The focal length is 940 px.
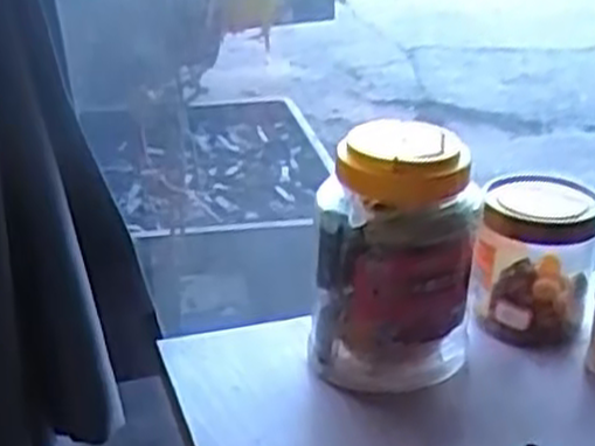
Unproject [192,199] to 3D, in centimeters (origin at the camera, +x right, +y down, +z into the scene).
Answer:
(-13.5, -3.1, 119.3)

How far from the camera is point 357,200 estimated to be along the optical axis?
60.4 cm

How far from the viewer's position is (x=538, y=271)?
74.0cm

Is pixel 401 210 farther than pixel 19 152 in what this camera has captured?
Yes

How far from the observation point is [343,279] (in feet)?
2.06

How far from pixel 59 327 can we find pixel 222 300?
2.006ft

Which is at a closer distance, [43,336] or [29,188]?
[29,188]

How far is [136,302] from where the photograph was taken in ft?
2.37

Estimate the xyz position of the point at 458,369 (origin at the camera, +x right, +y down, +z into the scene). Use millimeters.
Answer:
(114, 104, 666)

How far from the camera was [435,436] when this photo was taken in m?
0.62

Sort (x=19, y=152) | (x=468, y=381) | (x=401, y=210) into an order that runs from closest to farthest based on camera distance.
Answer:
(x=19, y=152) < (x=401, y=210) < (x=468, y=381)

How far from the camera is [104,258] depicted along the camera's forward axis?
2.212 ft

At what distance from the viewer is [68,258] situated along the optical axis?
628mm

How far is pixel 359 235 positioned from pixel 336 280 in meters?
0.04

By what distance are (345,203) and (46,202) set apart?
19.1 cm

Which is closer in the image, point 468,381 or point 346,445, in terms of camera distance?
point 346,445

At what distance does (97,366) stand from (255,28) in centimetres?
46.6

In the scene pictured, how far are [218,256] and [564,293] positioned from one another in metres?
0.61

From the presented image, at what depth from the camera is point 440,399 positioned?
649mm

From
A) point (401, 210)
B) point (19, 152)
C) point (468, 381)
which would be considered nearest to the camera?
point (19, 152)

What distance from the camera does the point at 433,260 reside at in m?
0.60

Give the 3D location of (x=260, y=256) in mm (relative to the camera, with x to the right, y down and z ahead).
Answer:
(-50, 44, 1243)

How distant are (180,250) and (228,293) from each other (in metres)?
0.10
